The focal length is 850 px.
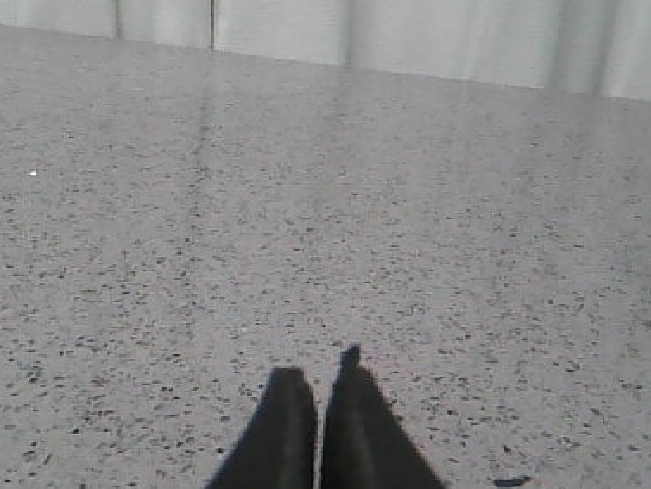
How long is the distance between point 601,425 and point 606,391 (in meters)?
0.020

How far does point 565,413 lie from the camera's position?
0.915ft

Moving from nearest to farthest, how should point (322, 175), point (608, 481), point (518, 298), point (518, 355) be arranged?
point (608, 481)
point (518, 355)
point (518, 298)
point (322, 175)

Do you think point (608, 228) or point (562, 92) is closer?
point (608, 228)

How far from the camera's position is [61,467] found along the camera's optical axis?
23.2cm

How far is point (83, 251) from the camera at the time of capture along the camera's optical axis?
339 millimetres

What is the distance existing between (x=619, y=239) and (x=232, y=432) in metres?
0.236

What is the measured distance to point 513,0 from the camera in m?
0.620

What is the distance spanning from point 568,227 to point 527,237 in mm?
29

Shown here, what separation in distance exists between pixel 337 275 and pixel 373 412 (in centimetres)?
24.4

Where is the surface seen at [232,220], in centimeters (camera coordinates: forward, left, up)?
(37.8, 4.1, 1.1)

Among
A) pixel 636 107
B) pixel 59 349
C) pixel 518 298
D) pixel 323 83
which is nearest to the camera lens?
pixel 59 349

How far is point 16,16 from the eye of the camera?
0.630m

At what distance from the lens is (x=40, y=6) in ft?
2.051

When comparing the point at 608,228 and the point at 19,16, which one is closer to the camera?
the point at 608,228

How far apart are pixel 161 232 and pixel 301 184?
9.1 cm

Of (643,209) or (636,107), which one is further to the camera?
(636,107)

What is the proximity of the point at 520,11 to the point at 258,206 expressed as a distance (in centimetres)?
32.9

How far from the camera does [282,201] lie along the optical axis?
0.404 metres

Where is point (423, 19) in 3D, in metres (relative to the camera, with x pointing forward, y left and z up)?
(0.644, -0.076, 0.172)

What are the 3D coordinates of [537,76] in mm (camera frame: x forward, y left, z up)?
(649, -163, 129)

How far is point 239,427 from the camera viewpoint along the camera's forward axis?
255 mm

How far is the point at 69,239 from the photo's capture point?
34.6 centimetres
